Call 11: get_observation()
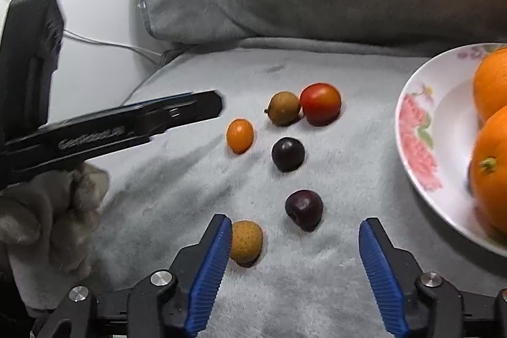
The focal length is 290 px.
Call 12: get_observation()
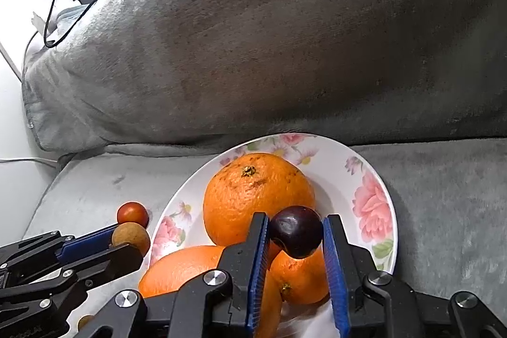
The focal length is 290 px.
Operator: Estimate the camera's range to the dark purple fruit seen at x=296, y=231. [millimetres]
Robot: I'd estimate 118 mm.
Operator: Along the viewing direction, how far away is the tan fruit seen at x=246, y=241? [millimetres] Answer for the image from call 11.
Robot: Roughly 167 mm from the viewpoint.
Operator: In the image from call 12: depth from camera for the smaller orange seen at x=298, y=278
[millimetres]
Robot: Close to 145 mm.
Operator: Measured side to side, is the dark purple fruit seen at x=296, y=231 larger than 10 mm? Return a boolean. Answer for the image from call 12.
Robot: true
